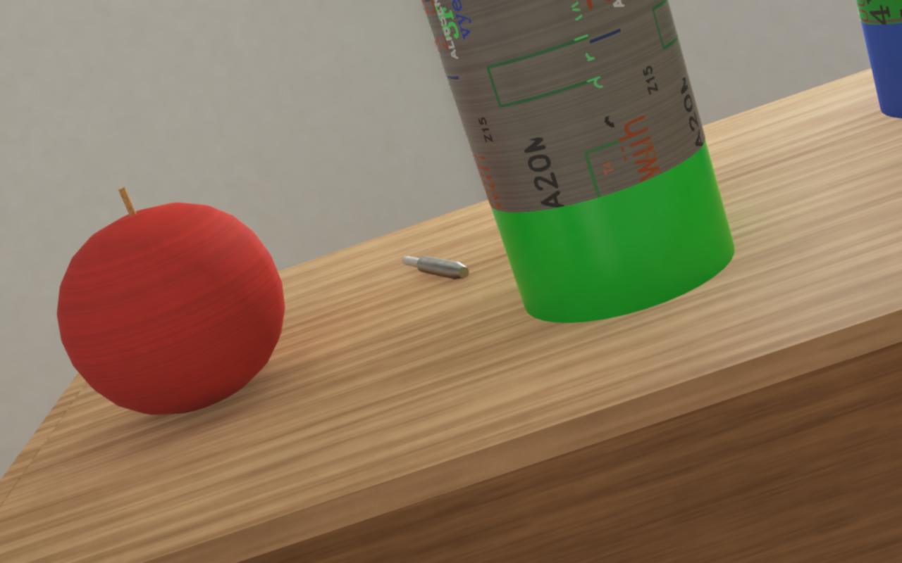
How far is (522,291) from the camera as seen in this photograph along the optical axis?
0.39m

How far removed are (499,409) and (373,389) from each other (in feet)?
0.21

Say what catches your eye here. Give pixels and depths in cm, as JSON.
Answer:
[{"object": "plug", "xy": [437, 267], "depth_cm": 46.3}]

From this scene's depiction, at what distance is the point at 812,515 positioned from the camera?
2.053 feet

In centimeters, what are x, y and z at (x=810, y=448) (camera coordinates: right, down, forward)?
(19.6, 9.1, 61.4)

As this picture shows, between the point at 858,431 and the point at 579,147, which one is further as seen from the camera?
the point at 858,431

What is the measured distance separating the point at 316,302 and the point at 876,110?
0.26m

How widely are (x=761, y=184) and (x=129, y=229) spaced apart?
24.0 centimetres

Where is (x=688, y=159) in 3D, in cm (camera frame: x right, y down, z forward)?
(7.6, -3.9, 35.7)

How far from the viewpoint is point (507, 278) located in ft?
1.44

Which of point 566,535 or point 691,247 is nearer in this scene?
point 691,247

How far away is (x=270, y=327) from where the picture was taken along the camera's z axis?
398 mm

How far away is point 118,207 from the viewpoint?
4.09 meters

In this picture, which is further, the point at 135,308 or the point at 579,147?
the point at 135,308

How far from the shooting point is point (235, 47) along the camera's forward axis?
4.42 m

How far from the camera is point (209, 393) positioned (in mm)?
391

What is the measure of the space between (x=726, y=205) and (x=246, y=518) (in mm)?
223

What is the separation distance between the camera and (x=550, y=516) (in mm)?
617
